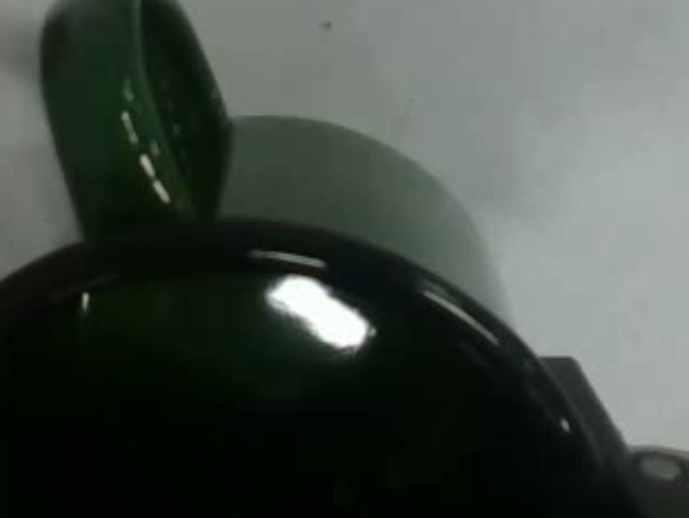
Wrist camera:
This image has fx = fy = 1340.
> Ranking point column 3, row 98 and point column 461, row 381 by distance from the camera, which comes out farther?
Point column 3, row 98 is farther.
> I'd like the distance from the camera to point column 414, row 3. Answer in mm.
It's about 248 millimeters away.
> Say whether point column 321, row 47 is located less than 200 millimeters from the camera that shot this. Return a boolean.
False
> Given 400 millimeters, is point column 443, row 163 nearer the camera than that? Return a boolean.
True
> Please report the distance between the lens and point column 634, row 283. Answer in mm.
Estimated at 260 millimeters.
> What distance is there between point column 645, row 259 and point column 443, row 163 in mm?
They're about 43 millimeters apart.
> What distance is point column 645, row 259 from the camera at in mm?
Approximately 259 millimeters.
